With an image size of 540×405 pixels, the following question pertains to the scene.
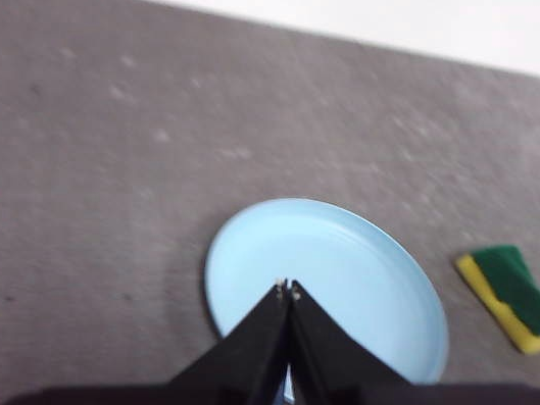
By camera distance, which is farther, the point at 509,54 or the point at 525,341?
the point at 509,54

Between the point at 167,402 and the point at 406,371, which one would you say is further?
the point at 406,371

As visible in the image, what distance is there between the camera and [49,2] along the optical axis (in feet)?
1.986

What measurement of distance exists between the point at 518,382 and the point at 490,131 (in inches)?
19.15

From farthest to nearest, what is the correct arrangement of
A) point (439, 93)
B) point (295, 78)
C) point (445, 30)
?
1. point (445, 30)
2. point (439, 93)
3. point (295, 78)

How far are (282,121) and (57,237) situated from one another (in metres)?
0.311

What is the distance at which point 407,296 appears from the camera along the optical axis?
40.8cm

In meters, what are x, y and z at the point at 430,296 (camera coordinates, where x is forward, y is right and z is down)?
(0.399, 0.139, 0.082)

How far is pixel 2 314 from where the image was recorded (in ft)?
0.994

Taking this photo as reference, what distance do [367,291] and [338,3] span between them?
583mm

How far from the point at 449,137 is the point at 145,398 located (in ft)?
2.358

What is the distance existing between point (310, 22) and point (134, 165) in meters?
0.512

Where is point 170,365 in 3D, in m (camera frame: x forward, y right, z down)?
(0.313, -0.066, 0.109)

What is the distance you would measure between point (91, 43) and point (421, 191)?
43.7cm

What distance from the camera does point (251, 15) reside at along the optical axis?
77.7 cm

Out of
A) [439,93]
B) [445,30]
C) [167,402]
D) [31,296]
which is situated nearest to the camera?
[167,402]

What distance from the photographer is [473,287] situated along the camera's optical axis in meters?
0.459

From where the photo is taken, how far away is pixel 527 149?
2.487 feet

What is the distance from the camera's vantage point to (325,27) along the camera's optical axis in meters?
0.832

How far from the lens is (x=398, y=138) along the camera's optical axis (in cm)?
64.7

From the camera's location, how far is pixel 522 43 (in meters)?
0.993

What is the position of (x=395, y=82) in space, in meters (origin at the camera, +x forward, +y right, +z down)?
(0.787, 0.215, -0.206)

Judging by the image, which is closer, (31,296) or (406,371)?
(31,296)
